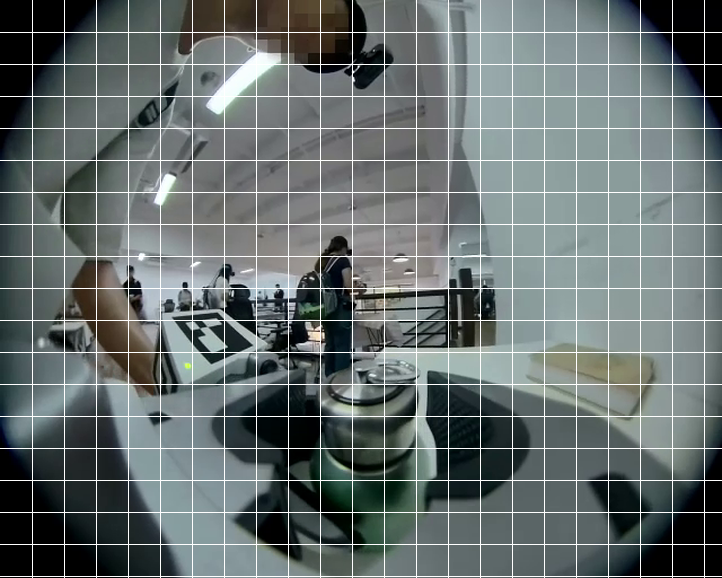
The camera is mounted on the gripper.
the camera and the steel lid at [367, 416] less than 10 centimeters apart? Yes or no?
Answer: yes
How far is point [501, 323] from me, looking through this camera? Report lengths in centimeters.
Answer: 86.1 centimeters
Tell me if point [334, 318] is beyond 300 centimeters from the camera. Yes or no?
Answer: no
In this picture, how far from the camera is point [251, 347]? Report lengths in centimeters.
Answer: 13.2 centimeters
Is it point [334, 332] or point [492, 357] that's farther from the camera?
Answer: point [334, 332]
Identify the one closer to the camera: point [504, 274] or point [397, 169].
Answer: point [504, 274]
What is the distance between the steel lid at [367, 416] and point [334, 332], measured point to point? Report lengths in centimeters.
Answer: 154.5 centimeters
